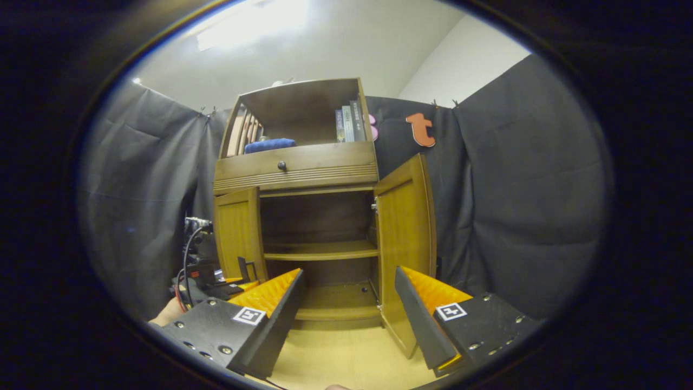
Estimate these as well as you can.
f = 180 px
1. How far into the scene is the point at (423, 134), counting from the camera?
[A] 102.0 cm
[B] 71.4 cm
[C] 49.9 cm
A
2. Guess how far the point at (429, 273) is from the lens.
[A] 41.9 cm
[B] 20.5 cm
B
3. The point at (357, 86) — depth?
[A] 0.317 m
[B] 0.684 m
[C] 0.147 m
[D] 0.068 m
B
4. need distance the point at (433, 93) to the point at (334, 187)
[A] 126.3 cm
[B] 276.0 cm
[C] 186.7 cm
C
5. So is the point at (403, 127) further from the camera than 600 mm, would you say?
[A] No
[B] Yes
B
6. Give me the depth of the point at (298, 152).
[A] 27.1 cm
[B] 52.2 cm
B
